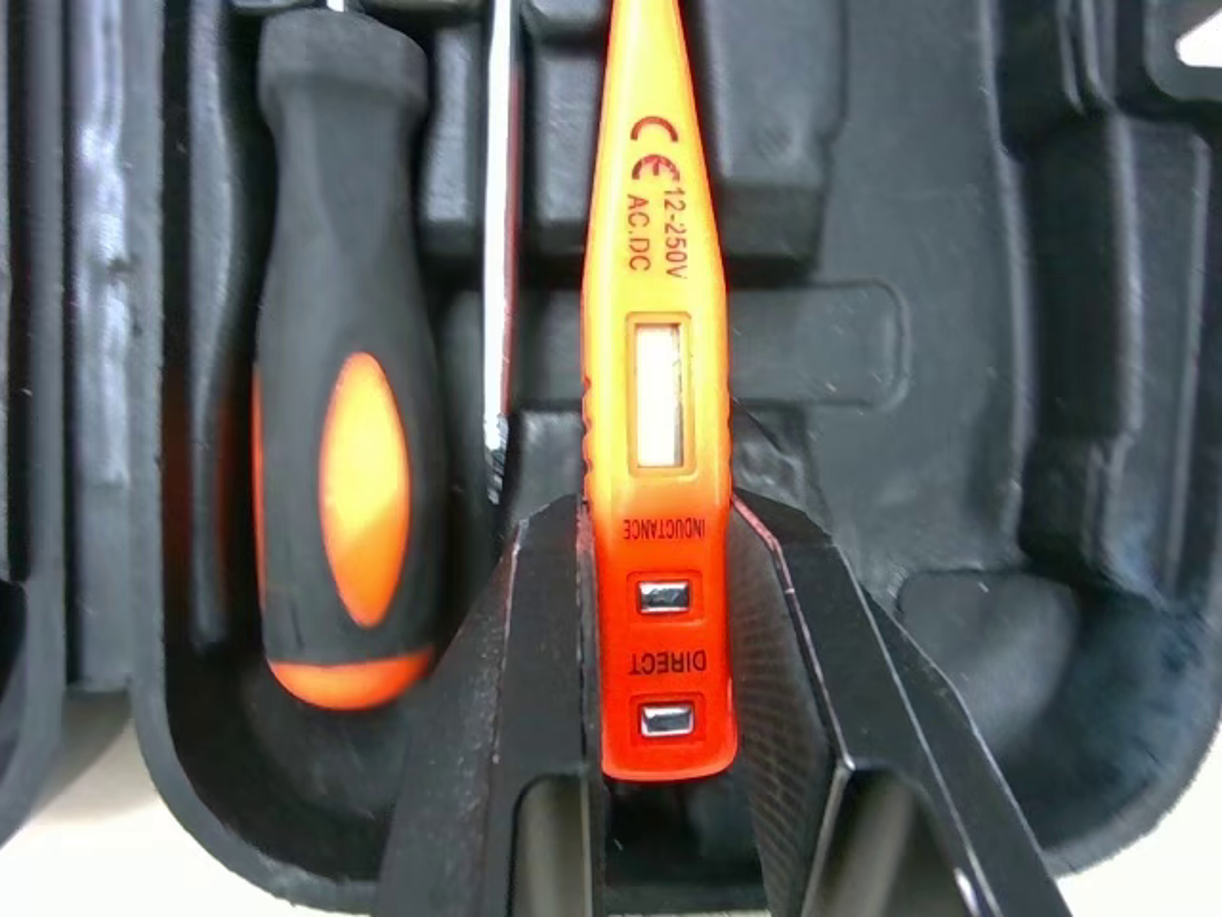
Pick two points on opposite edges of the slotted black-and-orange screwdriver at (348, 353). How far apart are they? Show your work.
Real size ≈ 2.3 cm
Edge pixels: (259, 357), (433, 350)
Size in the image = √((433 - 259)² + (357 - 350)²) = 174 px
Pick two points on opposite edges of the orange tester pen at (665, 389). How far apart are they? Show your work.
Real size ≈ 1.8 cm
Edge pixels: (586, 392), (725, 387)
Size in the image = √((725 - 586)² + (392 - 387)²) = 139 px
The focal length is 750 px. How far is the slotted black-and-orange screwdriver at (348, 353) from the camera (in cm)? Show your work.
Distance from the camera = focal length × real size / size in the image = 750 × 2.3 / 174 = 9.9 cm
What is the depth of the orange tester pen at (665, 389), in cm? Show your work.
Distance from the camera = focal length × real size / size in the image = 750 × 1.8 / 139 = 9.7 cm
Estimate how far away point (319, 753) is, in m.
0.115
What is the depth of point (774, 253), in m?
0.105
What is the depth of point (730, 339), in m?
0.109
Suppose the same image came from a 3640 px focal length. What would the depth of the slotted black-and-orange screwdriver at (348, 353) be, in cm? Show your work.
Distance from the camera = focal length × real size / size in the image = 3640 × 2.3 / 174 = 48.1 cm
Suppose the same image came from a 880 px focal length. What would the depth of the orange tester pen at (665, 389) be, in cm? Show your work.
Distance from the camera = focal length × real size / size in the image = 880 × 1.8 / 139 = 11.4 cm
